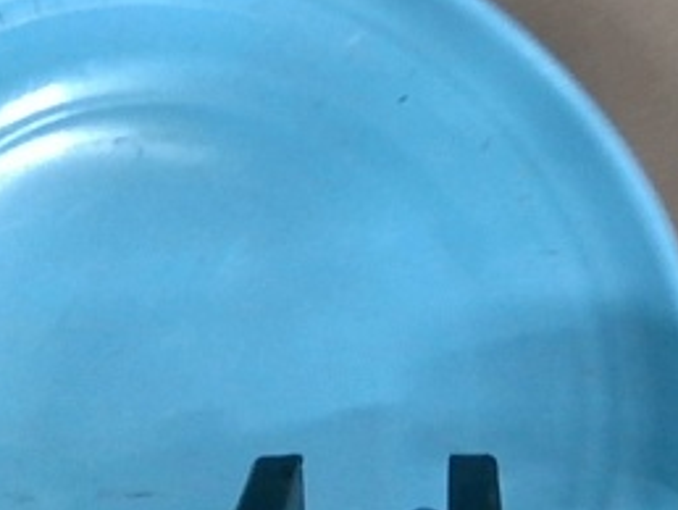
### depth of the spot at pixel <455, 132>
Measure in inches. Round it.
The spot at pixel <455, 132> sits about 7 inches away.

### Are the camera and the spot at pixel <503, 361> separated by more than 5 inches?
yes

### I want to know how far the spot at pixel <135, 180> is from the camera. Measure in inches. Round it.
Depth: 7 inches.

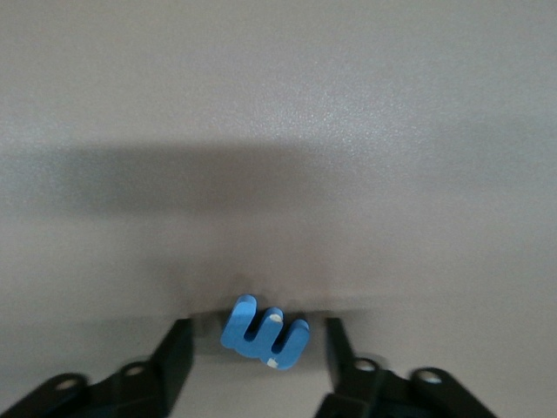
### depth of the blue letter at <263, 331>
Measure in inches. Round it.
The blue letter at <263, 331> sits about 6 inches away.

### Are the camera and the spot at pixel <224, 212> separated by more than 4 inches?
yes

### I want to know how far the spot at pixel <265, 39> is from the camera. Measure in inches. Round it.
Depth: 5 inches.

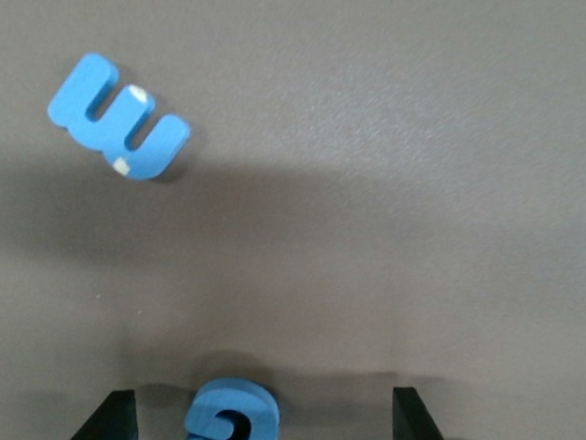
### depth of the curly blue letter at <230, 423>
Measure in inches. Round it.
The curly blue letter at <230, 423> sits about 6 inches away.

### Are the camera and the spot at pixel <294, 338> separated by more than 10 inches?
no

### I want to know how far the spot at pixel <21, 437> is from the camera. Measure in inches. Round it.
Depth: 6 inches.

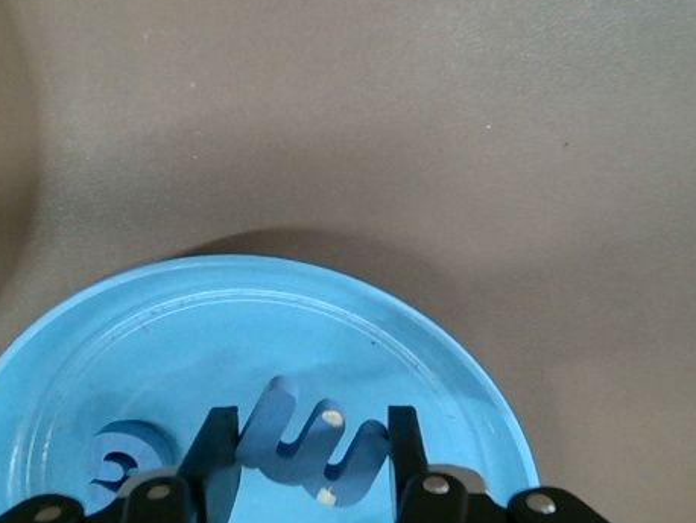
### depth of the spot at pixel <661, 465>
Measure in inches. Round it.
The spot at pixel <661, 465> sits about 9 inches away.

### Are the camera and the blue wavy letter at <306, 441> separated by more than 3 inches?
yes

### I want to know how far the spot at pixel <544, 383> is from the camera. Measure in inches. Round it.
Depth: 8 inches.

